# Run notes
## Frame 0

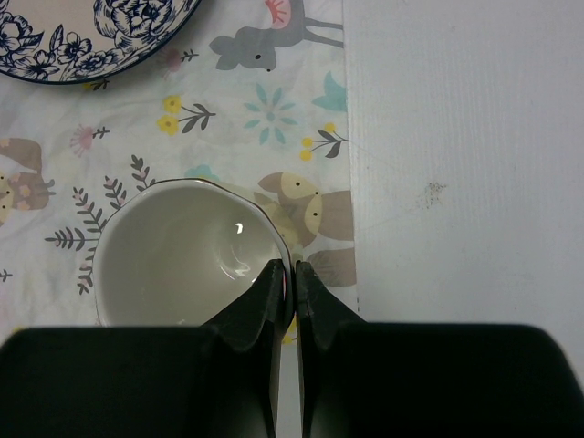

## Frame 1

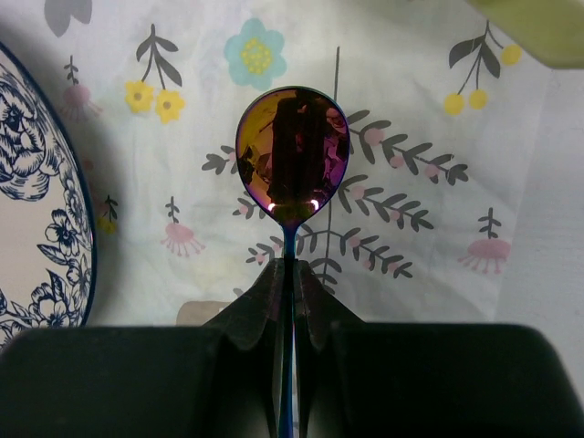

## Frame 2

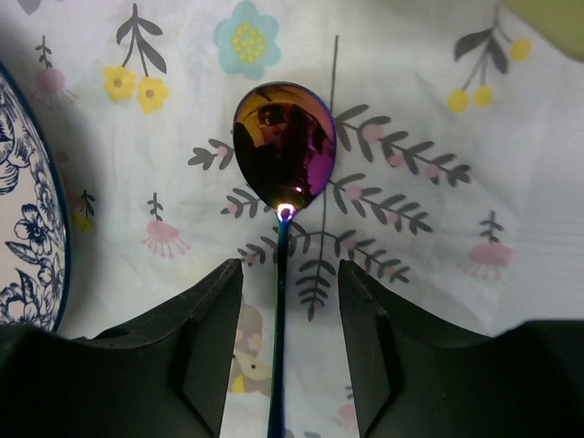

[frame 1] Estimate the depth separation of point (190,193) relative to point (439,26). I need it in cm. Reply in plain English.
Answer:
I'd say 3.3 cm.
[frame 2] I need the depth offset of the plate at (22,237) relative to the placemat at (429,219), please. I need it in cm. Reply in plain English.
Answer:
The plate at (22,237) sits 2.5 cm further back.
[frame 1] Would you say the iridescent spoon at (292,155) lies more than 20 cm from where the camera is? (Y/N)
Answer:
N
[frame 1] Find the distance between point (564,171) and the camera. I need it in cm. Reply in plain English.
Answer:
Depth: 13.9 cm.
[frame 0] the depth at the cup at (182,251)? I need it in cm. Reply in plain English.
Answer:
About 18.4 cm from the camera.
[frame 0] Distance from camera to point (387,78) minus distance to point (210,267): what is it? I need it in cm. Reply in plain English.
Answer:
It's 4.0 cm farther away.
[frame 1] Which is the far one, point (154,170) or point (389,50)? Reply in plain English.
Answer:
Looks like point (154,170).
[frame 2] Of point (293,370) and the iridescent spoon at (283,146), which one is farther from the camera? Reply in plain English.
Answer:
I think point (293,370).
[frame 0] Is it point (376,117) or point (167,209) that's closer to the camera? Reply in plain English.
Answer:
Point (167,209), by the look of it.
